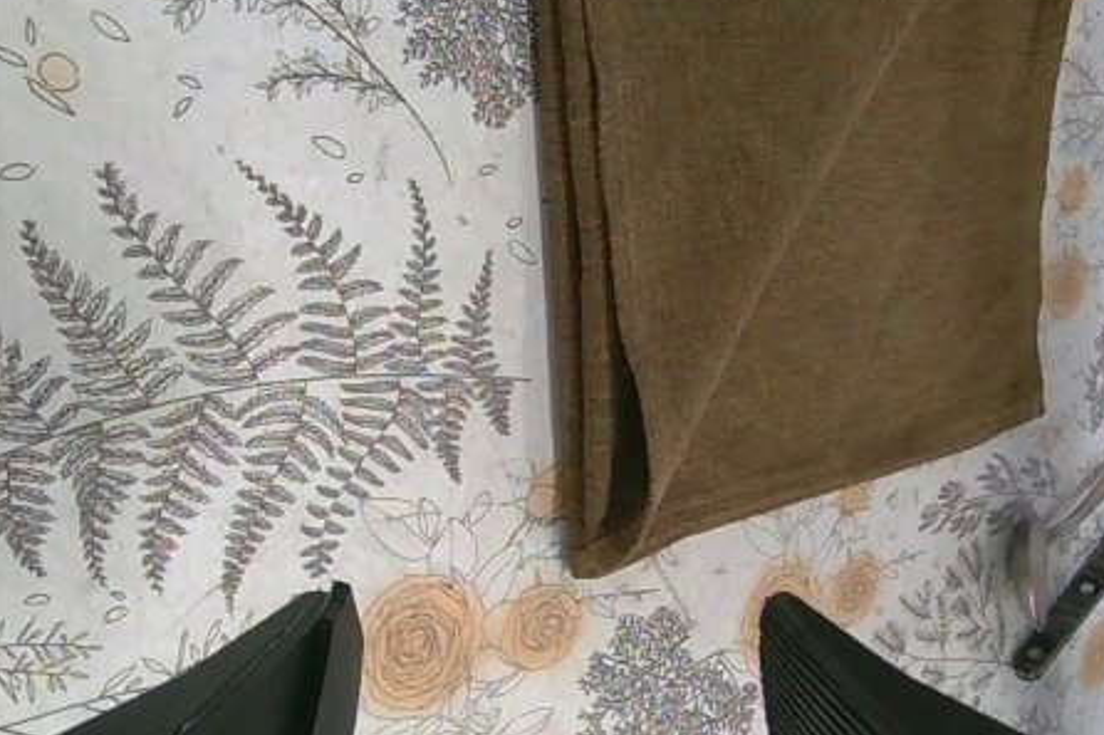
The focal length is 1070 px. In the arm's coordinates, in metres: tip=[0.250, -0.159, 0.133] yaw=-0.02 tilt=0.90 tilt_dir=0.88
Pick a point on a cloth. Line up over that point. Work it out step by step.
Cloth: pixel (798, 18)
Going straight down, the gripper lands at: (225, 461)
Gap right in the picture ≈ 0.175 m
Gap up in the picture ≈ 0.116 m
Picture right, in the arm's axes = (cos(yaw), sin(yaw)) = (cos(-0.02), sin(-0.02)) = (1.000, -0.020)
Picture up, in the arm's axes = (-sin(yaw), cos(yaw)) = (0.020, 1.000)
Move = gap right × picture right + gap up × picture up = 0.175 × (1.000, -0.020) + 0.116 × (0.020, 1.000) = (0.177, 0.113) m
New position = tip + move = (0.250, -0.159) + (0.177, 0.113) = (0.427, -0.046) m
Distance to move = √(0.177² + 0.113²) = 0.210 m
Lined up before the move (within 0.02 m)? 0.210 ≥ 0.02, so no
